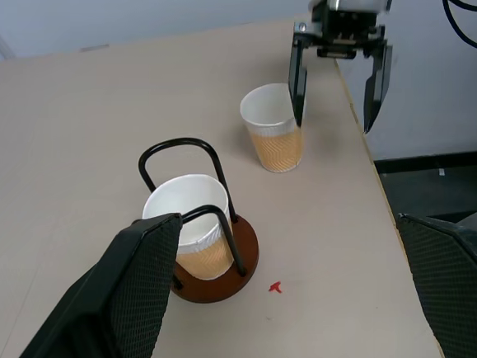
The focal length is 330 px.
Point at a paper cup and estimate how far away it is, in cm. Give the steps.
Position in the image: (266, 109)
Edges: (260, 87), (285, 171)
Apparent size = √((285 - 260)² + (171 - 87)²) = 88 px
True size ≈ 10.0 cm
Depth = focal length · true size / apparent size = 330 · 10.0 / 88 = 37.5 cm
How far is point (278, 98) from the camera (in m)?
0.369
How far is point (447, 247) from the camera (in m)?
0.078
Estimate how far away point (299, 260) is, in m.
0.328
